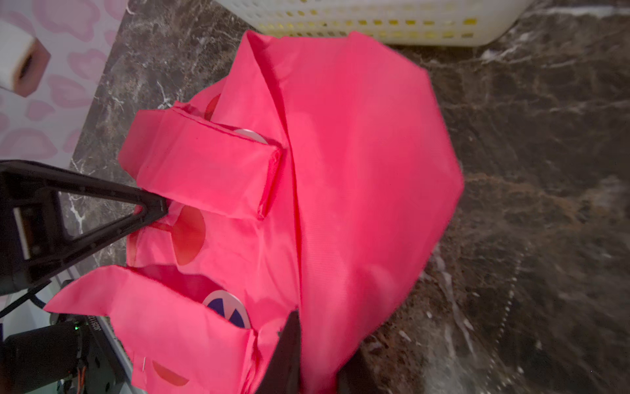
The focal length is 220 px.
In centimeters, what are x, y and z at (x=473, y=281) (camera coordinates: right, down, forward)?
(9.8, 4.7, 13.3)

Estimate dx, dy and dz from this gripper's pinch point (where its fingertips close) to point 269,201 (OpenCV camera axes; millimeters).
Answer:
(-26, -48, 36)

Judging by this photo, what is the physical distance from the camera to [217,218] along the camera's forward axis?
0.150 metres

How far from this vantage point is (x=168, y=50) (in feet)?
1.058

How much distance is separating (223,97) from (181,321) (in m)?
0.141

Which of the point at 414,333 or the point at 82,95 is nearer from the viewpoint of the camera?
the point at 414,333

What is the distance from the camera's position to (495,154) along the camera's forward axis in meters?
0.137

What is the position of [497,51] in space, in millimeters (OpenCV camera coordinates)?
(121, -89, 144)

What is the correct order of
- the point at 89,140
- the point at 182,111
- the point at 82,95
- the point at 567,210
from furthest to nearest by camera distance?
the point at 82,95
the point at 89,140
the point at 182,111
the point at 567,210

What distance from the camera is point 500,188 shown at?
13.4 cm

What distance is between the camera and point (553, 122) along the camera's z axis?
12.7 centimetres

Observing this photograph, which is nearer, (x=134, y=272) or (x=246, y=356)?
(x=246, y=356)

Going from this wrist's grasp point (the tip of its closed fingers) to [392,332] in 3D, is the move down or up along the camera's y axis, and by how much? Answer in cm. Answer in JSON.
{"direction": "down", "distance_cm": 3.4}

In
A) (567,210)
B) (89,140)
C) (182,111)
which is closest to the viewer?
(567,210)

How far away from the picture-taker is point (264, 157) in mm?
132

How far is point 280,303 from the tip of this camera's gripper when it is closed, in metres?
0.030

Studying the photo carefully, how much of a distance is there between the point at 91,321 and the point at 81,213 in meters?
0.178

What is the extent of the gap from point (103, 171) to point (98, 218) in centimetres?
7.2

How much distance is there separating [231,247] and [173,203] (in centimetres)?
6.2

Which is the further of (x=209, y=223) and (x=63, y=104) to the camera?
(x=63, y=104)

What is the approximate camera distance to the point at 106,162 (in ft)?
1.176

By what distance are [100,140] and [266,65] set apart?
1.331ft

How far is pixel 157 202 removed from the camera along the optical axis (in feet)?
0.514

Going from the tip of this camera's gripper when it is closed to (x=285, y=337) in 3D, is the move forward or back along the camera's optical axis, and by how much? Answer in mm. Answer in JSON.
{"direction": "back", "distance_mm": 23}

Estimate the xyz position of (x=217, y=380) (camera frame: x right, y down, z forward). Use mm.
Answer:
(-53, 96, 123)

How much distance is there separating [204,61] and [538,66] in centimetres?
32.2

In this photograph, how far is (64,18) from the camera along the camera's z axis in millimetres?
389
